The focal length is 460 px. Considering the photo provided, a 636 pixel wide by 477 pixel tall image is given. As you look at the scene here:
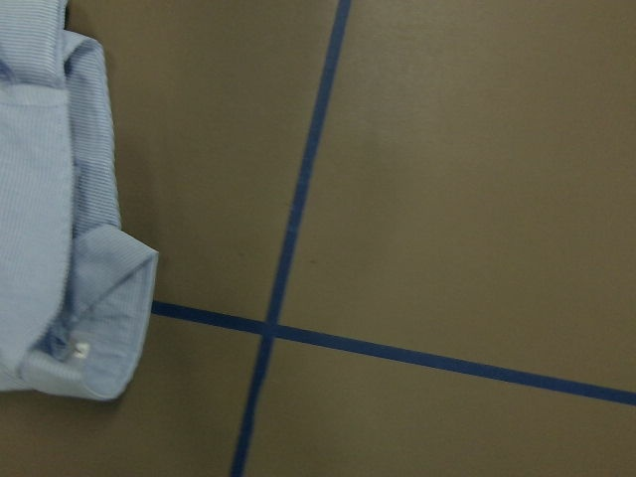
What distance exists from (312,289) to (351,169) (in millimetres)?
97

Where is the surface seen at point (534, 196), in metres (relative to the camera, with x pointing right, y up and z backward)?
(0.169, 0.032, -0.361)

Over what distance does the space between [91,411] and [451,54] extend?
1.264ft

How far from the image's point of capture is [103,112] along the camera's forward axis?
13.64 inches

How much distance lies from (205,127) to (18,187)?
5.31 inches

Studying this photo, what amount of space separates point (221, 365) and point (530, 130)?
0.301 metres

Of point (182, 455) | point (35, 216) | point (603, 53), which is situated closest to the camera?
point (35, 216)

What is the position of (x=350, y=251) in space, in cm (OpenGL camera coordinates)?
(2.4, -1.1, -35.3)

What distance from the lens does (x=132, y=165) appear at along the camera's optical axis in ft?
1.140

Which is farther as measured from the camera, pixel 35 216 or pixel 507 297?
pixel 507 297

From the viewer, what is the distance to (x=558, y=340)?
1.173ft

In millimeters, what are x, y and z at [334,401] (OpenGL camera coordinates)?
(11, -125, -347)

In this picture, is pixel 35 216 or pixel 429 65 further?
pixel 429 65

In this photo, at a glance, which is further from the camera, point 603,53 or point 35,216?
point 603,53

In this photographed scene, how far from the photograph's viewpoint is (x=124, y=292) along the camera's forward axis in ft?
1.092

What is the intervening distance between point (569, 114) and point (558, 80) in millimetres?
28

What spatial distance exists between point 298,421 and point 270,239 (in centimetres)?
13.8

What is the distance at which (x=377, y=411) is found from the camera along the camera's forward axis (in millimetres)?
349

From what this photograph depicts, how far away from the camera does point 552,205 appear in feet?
1.187

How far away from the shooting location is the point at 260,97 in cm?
35.5

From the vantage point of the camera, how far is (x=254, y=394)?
0.345 m

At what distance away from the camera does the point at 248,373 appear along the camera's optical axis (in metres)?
0.345

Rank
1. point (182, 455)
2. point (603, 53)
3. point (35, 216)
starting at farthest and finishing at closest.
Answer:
point (603, 53) → point (182, 455) → point (35, 216)
